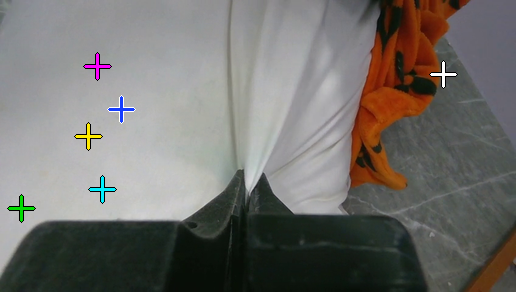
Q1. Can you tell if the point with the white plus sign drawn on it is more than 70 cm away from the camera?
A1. No

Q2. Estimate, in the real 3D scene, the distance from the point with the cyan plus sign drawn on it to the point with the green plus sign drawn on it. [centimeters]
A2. 5.5 cm

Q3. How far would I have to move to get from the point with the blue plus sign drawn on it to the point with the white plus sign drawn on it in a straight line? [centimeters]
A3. 54.1 cm

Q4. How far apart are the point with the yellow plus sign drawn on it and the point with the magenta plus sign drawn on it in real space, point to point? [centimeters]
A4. 5.2 cm

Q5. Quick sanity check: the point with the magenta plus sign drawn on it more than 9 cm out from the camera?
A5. Yes

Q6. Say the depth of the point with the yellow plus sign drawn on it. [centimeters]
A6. 18.5 cm

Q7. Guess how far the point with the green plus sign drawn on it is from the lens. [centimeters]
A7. 17.8 cm

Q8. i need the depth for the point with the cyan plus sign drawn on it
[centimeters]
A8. 18.1 cm

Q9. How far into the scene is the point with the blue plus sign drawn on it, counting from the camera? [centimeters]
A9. 18.8 cm

